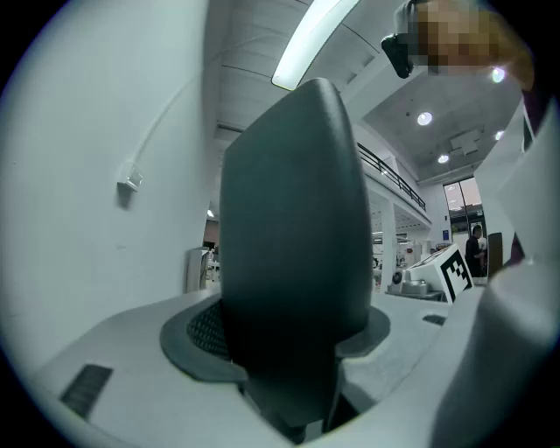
Query: Identify the one closer to the camera: the spot at pixel x=381, y=180 or the spot at pixel x=376, y=165. Reply in plain English.
Result: the spot at pixel x=381, y=180
Query: Depth ordering question: the spot at pixel x=367, y=181 in front of the spot at pixel x=360, y=129 relative to the camera? Answer yes or no.
Result: Yes.
Query: How far from the camera would you say the spot at pixel x=371, y=119 is? A rough figure will do. Reply in plain English.
Result: Somewhere near 258 cm.
Query: Distance of the spot at pixel x=376, y=165 relative to the spot at pixel x=371, y=119? A rough figure will do. Reply in plain English.
Result: About 141 cm.
